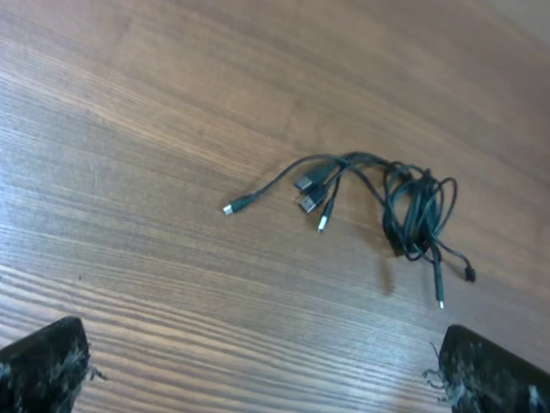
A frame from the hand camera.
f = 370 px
Give me the depth of the surface at column 493, row 296. (Unit: cm) 42.7 cm
Give me the depth of the surface at column 33, row 192. (Unit: cm) 26.1 cm
Give me the depth of the surface at column 342, row 329. (Unit: cm) 34.0 cm
Give me the depth of the surface at column 165, row 344. (Unit: cm) 27.7 cm
Give me the depth of the surface at column 141, row 314. (Unit: cm) 27.4 cm
Give me the depth of the surface at column 45, row 187. (Unit: cm) 26.5 cm
what depth is the surface at column 189, row 147 at
(Unit: cm) 31.5 cm
